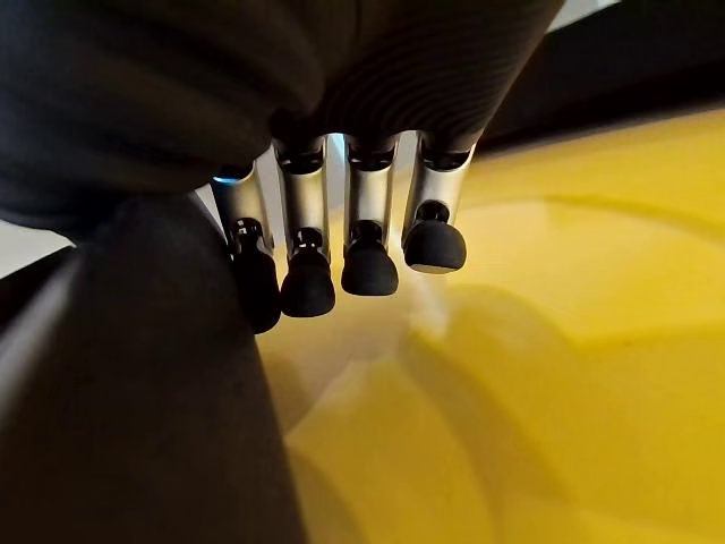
> Give me the depth of point 383,111. (in millimetres)
75 millimeters
> Does point 415,100 fall at a range of less than 180 millimeters from the camera? Write 1 for yes and 0 for no.
1
> does point 598,180 sit closer to the lens than point 451,130 does
Write 1 for yes and 0 for no.
0
> Compute the depth difference, point 474,481 minus point 689,509. (in millimetres)
42 millimeters
> How far away does point 415,229 sit from the point where this was shot in millimetres?
108 millimeters
